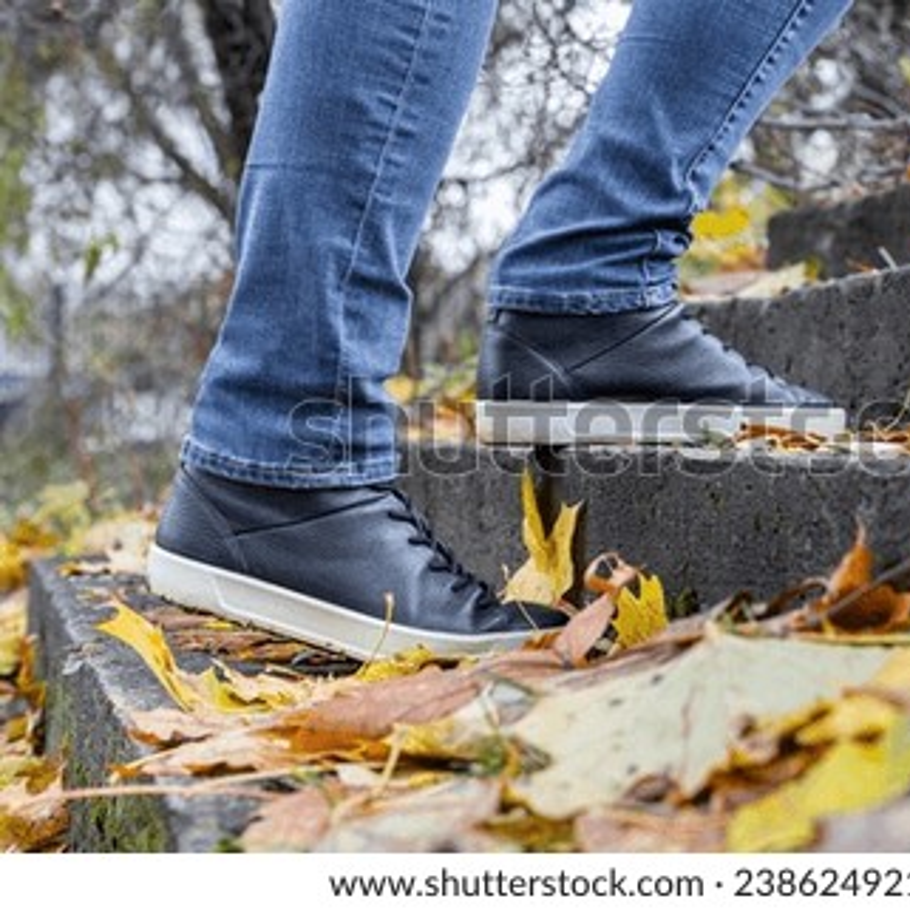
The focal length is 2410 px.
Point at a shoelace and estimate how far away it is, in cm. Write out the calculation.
Position in the image: (432, 545)
Edge pixels: (381, 486), (486, 599)
Apparent size = √((486 − 381)² + (599 − 486)²) = 154 px
Actual size ≈ 10.9 cm
Distance from the camera = focal length × actual size ÷ apparent size = 2410 × 10.9 ÷ 154 = 170.6 cm
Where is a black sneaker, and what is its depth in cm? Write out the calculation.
Position in the image: (327, 571)
Edge pixels: (160, 525), (559, 625)
Apparent size = √((559 − 160)² + (625 − 525)²) = 411 px
Actual size ≈ 28.5 cm
Distance from the camera = focal length × actual size ÷ apparent size = 2410 × 28.5 ÷ 411 = 167.1 cm
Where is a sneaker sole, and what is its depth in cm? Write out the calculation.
Position in the image: (304, 613)
Edge pixels: (148, 576), (520, 644)
Apparent size = √((520 − 148)² + (644 − 576)²) = 378 px
Actual size ≈ 26.6 cm
Distance from the camera = focal length × actual size ÷ apparent size = 2410 × 26.6 ÷ 378 = 169.6 cm
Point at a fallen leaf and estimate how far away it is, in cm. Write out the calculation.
Position in the image: (673, 718)
Edge pixels: (517, 783), (880, 650)
Apparent size = √((880 − 517)² + (783 − 650)²) = 387 px
Actual size ≈ 19.6 cm
Distance from the camera = focal length × actual size ÷ apparent size = 2410 × 19.6 ÷ 387 = 122.1 cm
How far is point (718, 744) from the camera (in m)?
1.193
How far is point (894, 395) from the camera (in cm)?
199.5
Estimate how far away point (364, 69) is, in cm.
155.2
